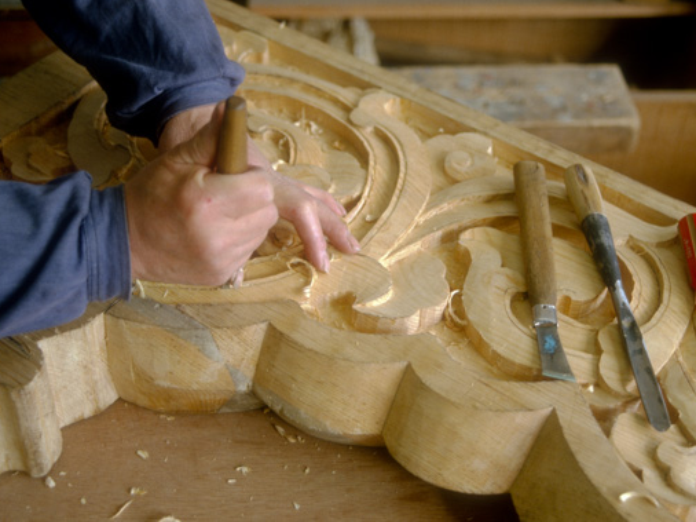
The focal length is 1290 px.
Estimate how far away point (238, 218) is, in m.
0.961
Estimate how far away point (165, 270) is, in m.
0.980
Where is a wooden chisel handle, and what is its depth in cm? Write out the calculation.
Pixel: (535, 232)
Edge pixels: (527, 161), (544, 303)
Span in the image = sqrt((544 - 527)^2 + (303 - 161)^2) = 143 px
Actual span: about 12.0 cm
Distance from the camera = focal length * actual span / span in the image = 1290 * 12.0 / 143 = 108.3 cm
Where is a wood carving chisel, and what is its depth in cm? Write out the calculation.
Pixel: (614, 283)
Edge pixels: (575, 167), (663, 429)
Span in the image = sqrt((663 - 575)^2 + (429 - 167)^2) = 276 px
Actual span: about 22.9 cm
Distance from the camera = focal length * actual span / span in the image = 1290 * 22.9 / 276 = 107.0 cm
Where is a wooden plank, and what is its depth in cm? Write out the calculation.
Pixel: (546, 101)
Edge pixels: (395, 70), (637, 120)
Span in the image = sqrt((637 - 395)^2 + (120 - 70)^2) = 247 px
Actual span: about 30.5 cm
Distance from the camera = focal length * actual span / span in the image = 1290 * 30.5 / 247 = 159.3 cm
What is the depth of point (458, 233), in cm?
112.4
